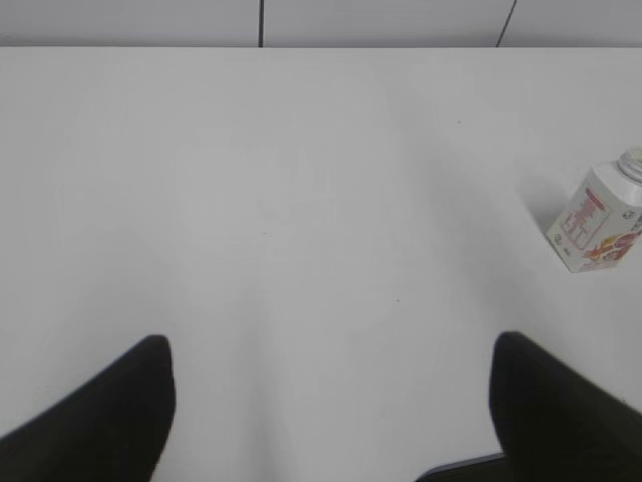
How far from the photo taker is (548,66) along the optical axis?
2.422 feet

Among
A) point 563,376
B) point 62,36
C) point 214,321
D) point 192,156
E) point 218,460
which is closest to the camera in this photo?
point 563,376

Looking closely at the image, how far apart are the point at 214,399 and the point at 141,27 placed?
0.51 meters

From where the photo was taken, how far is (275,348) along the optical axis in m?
0.39

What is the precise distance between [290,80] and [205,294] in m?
0.34

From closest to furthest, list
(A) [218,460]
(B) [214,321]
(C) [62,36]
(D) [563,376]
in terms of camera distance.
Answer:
1. (D) [563,376]
2. (A) [218,460]
3. (B) [214,321]
4. (C) [62,36]

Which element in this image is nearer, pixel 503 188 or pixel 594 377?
pixel 594 377

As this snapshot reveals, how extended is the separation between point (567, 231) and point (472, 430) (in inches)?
8.73

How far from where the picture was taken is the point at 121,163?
0.51 metres

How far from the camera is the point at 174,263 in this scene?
0.44 m

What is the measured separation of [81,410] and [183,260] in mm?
362

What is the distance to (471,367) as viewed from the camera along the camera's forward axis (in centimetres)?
39.8

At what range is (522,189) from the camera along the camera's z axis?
55.0cm

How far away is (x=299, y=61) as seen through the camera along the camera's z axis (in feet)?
2.23

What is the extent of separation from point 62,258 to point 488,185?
1.414 feet

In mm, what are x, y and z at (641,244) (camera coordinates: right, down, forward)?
(327, 20, 508)

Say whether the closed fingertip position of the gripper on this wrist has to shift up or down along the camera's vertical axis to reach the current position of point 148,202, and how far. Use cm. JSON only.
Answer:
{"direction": "up", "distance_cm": 5.7}

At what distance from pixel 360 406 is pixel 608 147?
0.47 m

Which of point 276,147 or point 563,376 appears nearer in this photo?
point 563,376

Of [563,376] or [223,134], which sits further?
[223,134]

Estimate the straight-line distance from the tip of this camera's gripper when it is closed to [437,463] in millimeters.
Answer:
273

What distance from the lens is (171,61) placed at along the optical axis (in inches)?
25.49

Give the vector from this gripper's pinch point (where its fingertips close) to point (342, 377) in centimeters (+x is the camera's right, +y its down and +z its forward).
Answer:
(1.4, 8.2, 26.1)

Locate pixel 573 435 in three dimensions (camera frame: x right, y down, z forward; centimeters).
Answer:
(4.2, 3.5, 8.4)

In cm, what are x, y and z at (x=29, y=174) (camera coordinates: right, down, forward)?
(-28.6, -4.9, 48.9)

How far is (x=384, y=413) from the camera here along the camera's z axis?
0.37 meters

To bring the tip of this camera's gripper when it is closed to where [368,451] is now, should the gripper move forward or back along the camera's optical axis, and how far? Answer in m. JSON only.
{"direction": "forward", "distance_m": 0.227}
